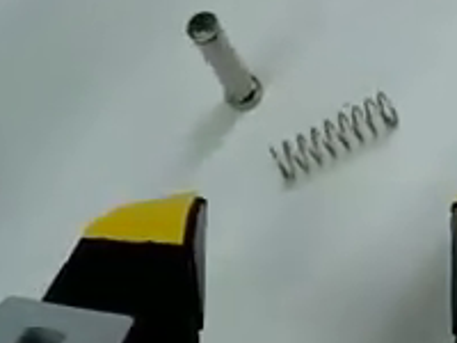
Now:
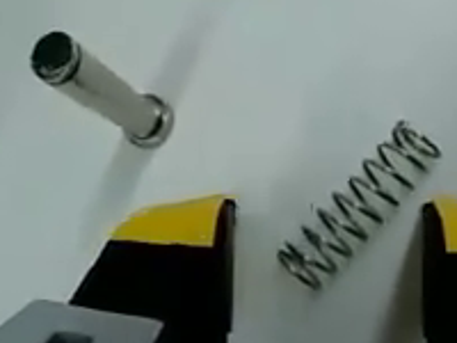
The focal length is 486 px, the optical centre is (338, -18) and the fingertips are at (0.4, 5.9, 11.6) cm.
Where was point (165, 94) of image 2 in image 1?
[260, 77]
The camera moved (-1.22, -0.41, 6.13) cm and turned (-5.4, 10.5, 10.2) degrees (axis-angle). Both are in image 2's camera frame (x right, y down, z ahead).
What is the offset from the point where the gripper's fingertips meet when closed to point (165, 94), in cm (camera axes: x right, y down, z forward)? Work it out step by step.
Same point in image 1: (260, 77)
Lens distortion: too large to triangulate
Depth by eye ≈ 14.5 cm
Right of the camera ≈ -5.5 cm
Down from the camera ≈ 3.6 cm
From the fingertips = (right, down, depth) − fingertips = (-5.5, 3.6, 14.5) − (0.4, 5.9, 11.6) = (-5.9, -2.3, 2.9) cm
Between the fingers? no
